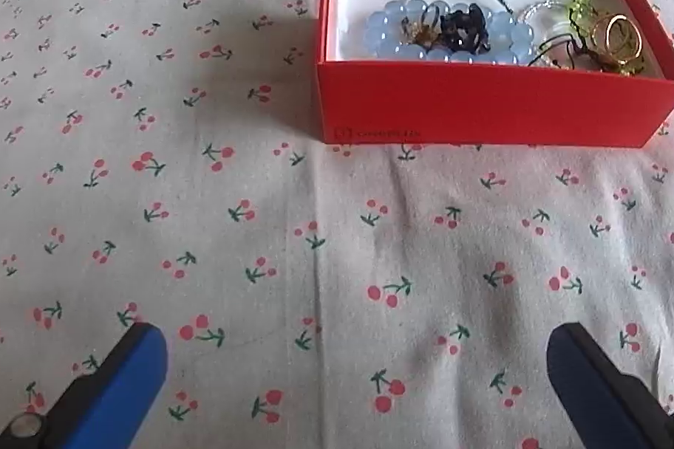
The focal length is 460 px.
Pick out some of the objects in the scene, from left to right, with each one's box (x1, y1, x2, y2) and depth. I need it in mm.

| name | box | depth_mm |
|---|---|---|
| black hair tie | [439, 3, 488, 55] | 195 |
| gold ring | [590, 13, 643, 69] | 192 |

